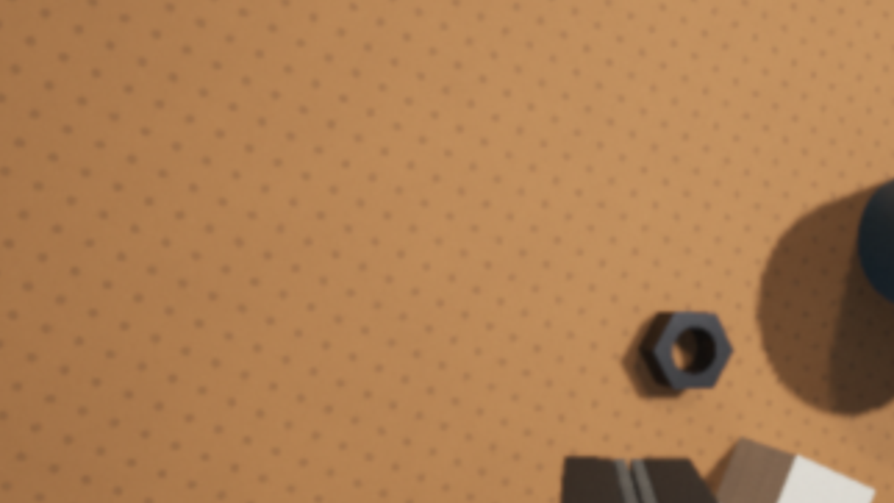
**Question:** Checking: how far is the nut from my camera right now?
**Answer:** 23 centimetres

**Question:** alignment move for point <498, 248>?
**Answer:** 3 centimetres to the left and 3 centimetres up

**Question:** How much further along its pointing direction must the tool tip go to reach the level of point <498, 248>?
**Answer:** 10 centimetres

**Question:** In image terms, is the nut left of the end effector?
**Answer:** no

